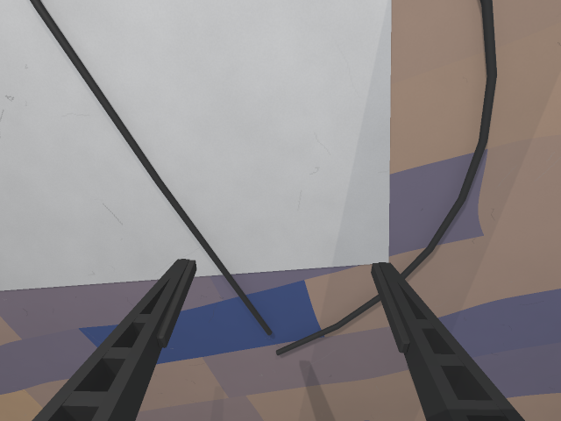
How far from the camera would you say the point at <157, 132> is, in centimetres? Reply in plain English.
Depth: 16.7 cm.

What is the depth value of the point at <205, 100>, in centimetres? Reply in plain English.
Maybe 15.8 cm.

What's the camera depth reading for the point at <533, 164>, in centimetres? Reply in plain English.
The depth is 16.2 cm.

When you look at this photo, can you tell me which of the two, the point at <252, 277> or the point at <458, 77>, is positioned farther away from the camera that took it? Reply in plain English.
That would be the point at <252, 277>.

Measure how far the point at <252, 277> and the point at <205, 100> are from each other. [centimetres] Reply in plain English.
It's about 11.0 cm.

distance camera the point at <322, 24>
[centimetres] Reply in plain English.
The point at <322, 24> sits about 14.0 cm away.

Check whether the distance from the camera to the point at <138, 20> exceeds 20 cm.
No

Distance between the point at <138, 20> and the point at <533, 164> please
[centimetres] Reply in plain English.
The distance is about 20.2 cm.

